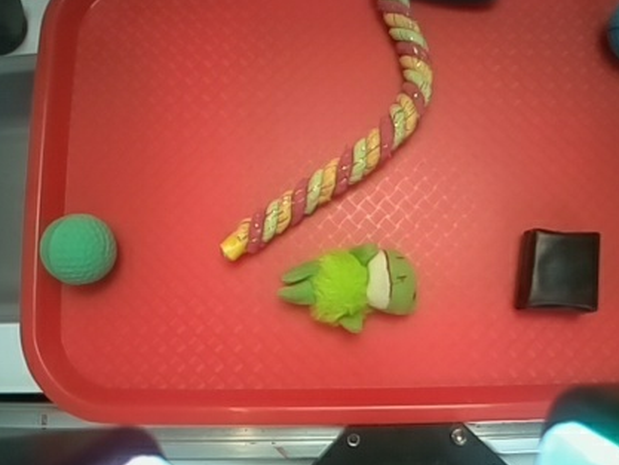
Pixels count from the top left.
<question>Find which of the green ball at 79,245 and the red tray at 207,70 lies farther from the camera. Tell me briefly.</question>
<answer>The red tray is further.</answer>
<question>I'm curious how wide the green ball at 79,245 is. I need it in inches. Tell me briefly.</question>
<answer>Approximately 1.7 inches.</answer>
